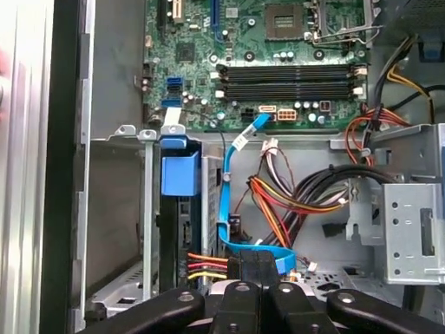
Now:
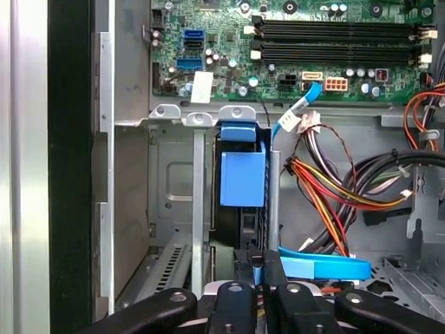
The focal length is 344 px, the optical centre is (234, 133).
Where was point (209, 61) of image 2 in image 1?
[185, 100]
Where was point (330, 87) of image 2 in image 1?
[282, 117]
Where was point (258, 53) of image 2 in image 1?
[222, 92]
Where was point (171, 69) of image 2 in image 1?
[156, 108]
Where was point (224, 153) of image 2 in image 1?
[164, 158]
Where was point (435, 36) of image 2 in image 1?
[364, 72]
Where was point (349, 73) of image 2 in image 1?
[296, 105]
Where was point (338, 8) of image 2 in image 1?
[286, 55]
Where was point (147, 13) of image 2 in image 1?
[139, 66]
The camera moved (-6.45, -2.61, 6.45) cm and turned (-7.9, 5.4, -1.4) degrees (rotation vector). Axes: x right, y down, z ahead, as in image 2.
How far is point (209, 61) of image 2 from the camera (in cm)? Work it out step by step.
In image 1: (185, 100)
Lens distortion: small
With the camera's turn undone = (185, 100) rotated by (7.9, -5.4, 1.4) degrees = (151, 48)
Disparity in x = 151 - 209 = -58 px
Pixels from centre = 151 - 234 = -83 px
Depth = (focal length * move right - pixels from centre * move ahead) / disparity = (344 * (-6.45) - (-83) * 6.45) / (-58) = (-2218.8 - (-535.35)) / (-58) = -1683.45 / (-58) = 29.0 cm
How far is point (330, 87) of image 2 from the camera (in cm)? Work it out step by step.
In image 1: (282, 117)
Lens distortion: small
With the camera's turn undone = (282, 117) rotated by (7.9, -5.4, 1.4) degrees = (251, 70)
Disparity in x = 251 - 330 = -79 px
Pixels from centre = 251 - 234 = 17 px
Depth = (focal length * move right - pixels from centre * move ahead) / disparity = (344 * (-6.45) - 17 * 6.45) / (-79) = (-2218.8 - 109.65) / (-79) = -2328.45 / (-79) = 29.5 cm
